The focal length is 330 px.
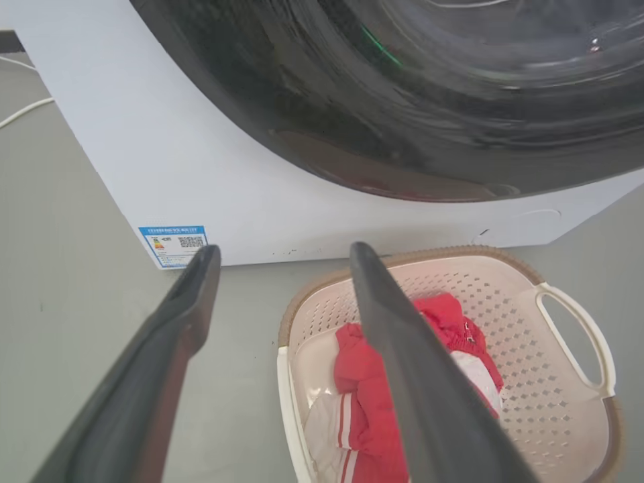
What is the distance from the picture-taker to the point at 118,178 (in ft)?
0.903

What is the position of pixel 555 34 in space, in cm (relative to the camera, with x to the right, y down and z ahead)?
(16.7, -14.8, 23.6)

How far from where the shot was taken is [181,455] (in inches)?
14.83

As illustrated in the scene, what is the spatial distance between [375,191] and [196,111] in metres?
0.155

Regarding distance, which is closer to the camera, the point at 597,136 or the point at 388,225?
the point at 597,136

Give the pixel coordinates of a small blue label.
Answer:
(174,242)

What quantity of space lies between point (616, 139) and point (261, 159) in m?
0.289

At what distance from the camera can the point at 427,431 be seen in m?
0.056

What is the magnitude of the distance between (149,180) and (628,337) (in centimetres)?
72.4

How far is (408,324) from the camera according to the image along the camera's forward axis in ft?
0.236

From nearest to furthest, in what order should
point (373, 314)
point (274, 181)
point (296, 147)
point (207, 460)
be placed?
point (373, 314), point (296, 147), point (274, 181), point (207, 460)

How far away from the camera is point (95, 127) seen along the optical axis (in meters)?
0.223

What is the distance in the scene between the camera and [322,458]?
367mm

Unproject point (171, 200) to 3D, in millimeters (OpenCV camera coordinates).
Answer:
(-150, -40, 314)

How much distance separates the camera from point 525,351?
1.339 feet

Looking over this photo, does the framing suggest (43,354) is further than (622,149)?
Yes

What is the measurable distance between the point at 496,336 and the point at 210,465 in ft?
1.275

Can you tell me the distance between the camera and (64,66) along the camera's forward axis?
0.592ft
